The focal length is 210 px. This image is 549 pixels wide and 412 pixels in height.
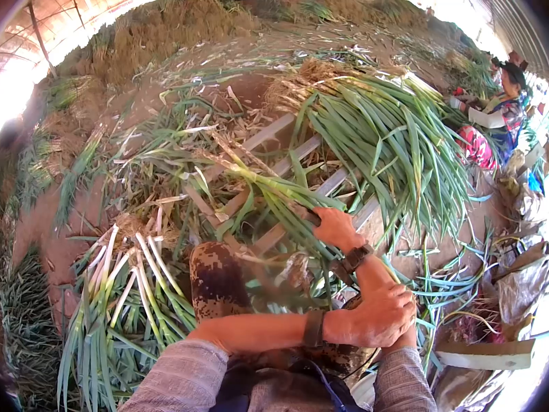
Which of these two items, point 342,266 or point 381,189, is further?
point 381,189

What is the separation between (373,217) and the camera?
1016 mm

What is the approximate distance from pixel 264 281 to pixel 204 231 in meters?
0.500

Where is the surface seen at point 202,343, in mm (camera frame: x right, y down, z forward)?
(-104, 199, 245)

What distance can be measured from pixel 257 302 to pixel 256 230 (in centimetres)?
32.2

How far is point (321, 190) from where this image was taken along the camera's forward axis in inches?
27.58

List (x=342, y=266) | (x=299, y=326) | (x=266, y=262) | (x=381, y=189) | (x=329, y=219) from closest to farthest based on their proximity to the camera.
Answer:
1. (x=299, y=326)
2. (x=342, y=266)
3. (x=329, y=219)
4. (x=266, y=262)
5. (x=381, y=189)

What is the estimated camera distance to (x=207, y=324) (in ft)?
0.966

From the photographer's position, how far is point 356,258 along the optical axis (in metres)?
0.390

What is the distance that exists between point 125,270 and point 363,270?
872 millimetres

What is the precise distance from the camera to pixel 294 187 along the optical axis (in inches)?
26.15

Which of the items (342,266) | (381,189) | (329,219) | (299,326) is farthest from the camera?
(381,189)

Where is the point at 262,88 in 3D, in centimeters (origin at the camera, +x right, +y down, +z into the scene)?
(-9.4, -92.0, 147.1)

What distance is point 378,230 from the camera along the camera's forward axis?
0.990 meters

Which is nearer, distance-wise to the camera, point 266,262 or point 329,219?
point 329,219

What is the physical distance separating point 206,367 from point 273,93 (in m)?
1.066

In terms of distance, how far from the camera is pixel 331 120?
2.524 ft

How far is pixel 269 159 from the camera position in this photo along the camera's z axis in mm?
1155

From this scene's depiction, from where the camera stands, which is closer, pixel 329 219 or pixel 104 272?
pixel 329 219

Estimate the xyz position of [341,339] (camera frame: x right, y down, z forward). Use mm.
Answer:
(97, 193, 249)

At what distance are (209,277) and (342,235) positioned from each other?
0.305 metres

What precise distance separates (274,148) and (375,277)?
99.4cm

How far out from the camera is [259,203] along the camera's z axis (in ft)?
3.132
